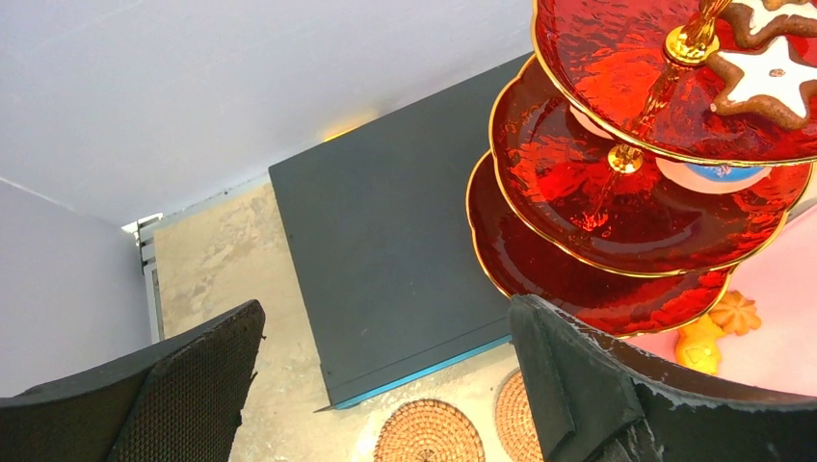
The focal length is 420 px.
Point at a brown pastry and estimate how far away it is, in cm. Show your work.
Pixel: (733, 313)
Opposite edges: (723, 329), (752, 300)
Span in the image = sqrt((752 - 723)**2 + (329 - 300)**2) = 41 px
Real span ~ 3.9 cm
Distance = focal length * real span / span in the image = 420 * 3.9 / 41 = 40.0 cm
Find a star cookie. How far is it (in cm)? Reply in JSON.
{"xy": [770, 79], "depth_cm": 17.6}
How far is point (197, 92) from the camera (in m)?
0.436
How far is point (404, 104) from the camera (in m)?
0.553
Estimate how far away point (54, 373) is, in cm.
40.7
